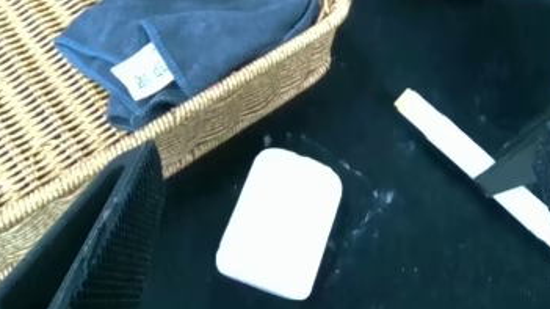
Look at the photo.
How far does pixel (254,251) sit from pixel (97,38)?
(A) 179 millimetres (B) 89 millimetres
A

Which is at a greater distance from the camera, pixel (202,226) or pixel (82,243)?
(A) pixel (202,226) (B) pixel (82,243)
A

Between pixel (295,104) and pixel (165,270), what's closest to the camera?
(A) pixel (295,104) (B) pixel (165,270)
B

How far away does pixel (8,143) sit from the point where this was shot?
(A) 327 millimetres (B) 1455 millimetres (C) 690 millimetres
A

